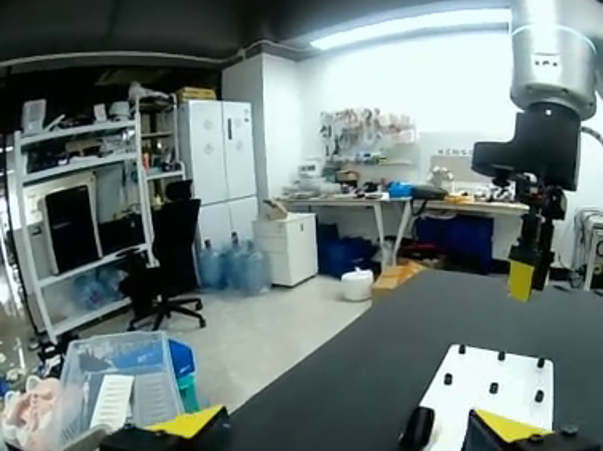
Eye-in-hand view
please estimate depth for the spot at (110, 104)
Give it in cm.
~266 centimeters
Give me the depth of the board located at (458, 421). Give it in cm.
~28 centimeters
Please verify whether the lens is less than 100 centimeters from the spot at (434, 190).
no
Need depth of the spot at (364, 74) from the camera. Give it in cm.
~347 centimeters
